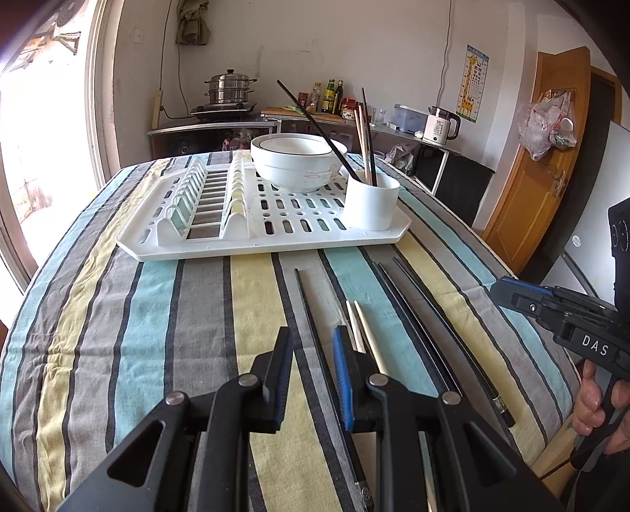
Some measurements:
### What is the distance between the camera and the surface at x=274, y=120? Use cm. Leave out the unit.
105.3

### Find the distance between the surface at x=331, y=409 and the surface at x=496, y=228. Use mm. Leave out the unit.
2256

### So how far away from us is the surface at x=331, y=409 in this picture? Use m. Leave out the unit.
0.147

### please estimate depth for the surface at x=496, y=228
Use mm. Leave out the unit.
1649

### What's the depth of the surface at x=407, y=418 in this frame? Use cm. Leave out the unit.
5.7

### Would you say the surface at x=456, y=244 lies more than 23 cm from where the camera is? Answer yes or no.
yes

